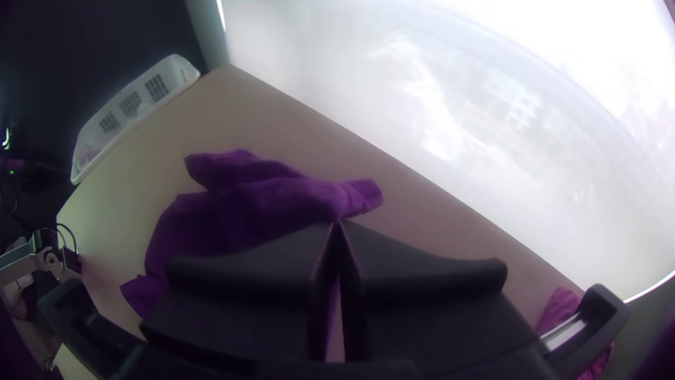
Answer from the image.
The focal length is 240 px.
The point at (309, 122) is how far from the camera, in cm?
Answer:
47.2cm.
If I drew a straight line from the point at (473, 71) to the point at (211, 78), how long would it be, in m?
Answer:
0.670m.
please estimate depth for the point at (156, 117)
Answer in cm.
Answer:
51.3cm.
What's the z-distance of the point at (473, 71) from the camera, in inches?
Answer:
16.5in.
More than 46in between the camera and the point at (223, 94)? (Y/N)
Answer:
N.
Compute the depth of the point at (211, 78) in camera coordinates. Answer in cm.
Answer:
59.6cm.
